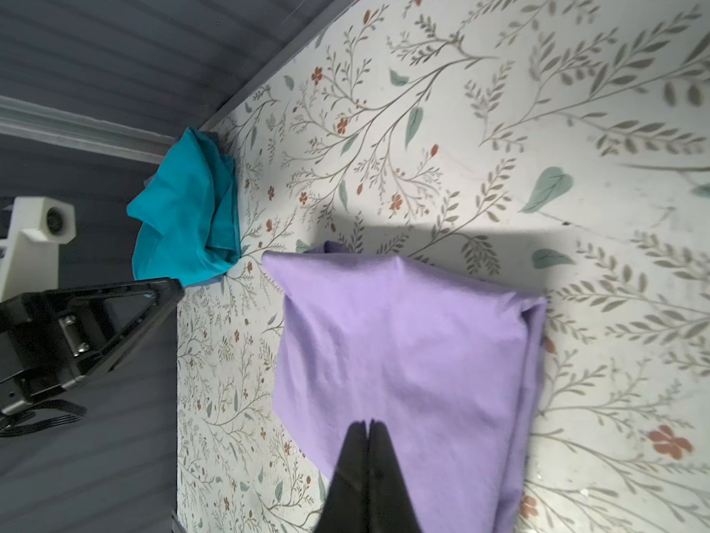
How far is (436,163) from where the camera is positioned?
9.69 inches

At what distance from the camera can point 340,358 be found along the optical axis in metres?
0.291

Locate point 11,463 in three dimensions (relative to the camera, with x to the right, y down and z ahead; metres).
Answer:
(-0.570, 0.306, 0.578)

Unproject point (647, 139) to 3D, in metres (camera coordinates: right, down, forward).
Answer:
(0.149, -0.061, 0.156)

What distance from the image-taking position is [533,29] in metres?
0.193

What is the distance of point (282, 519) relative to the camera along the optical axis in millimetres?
409

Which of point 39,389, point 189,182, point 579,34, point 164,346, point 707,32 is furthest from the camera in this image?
point 164,346

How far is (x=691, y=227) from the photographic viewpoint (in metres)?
0.146

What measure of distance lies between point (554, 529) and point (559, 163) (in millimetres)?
203

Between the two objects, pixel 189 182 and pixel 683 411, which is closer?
pixel 683 411

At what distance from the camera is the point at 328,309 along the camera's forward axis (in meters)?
0.297

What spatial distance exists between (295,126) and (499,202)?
0.267m

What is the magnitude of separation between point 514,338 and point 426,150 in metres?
0.147

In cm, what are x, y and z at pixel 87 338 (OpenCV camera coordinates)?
(-19.4, 4.8, 24.6)

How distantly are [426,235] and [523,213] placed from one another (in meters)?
0.073

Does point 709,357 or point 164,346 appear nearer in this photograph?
point 709,357

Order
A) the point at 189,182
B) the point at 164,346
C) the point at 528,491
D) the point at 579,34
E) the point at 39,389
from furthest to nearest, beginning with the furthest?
the point at 164,346, the point at 189,182, the point at 39,389, the point at 528,491, the point at 579,34

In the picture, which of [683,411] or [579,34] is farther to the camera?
[579,34]

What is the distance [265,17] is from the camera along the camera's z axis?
39.2cm

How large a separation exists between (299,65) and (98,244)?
0.553 m

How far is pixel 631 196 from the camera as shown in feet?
0.529

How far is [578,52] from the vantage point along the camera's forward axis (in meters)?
0.177

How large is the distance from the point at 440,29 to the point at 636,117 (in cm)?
15.2
